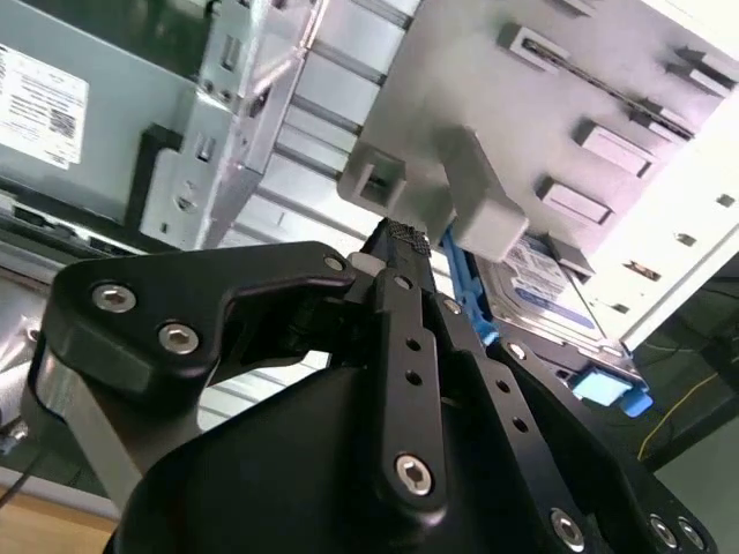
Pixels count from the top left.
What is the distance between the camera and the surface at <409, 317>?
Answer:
10.3 cm.
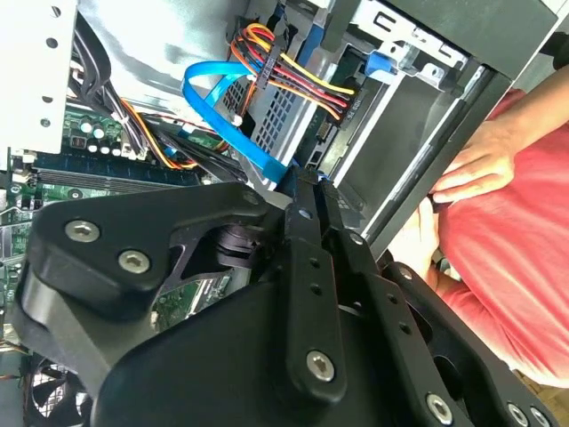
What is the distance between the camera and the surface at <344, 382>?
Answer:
6.2 cm.
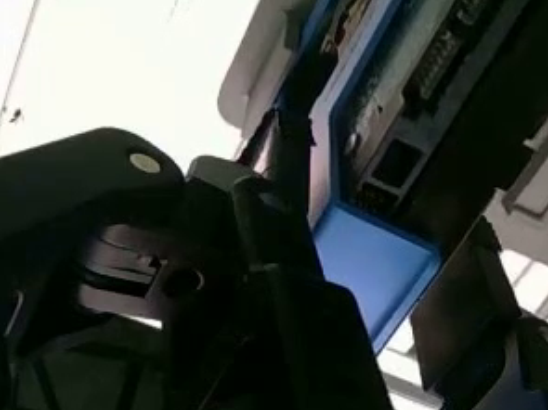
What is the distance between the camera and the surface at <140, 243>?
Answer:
10.3 cm.
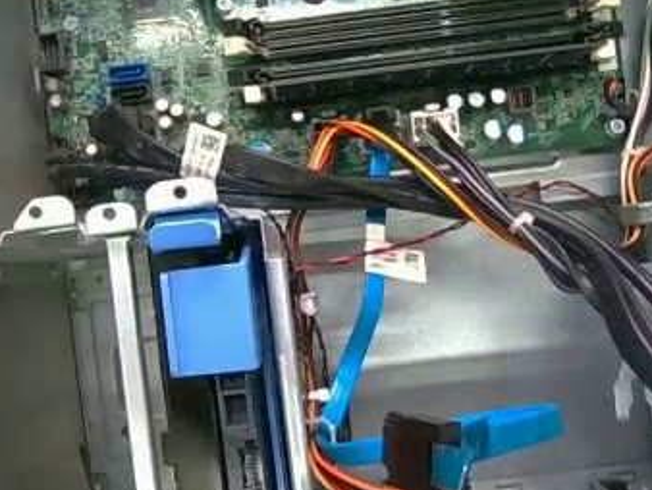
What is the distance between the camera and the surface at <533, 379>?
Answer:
34.4 cm.
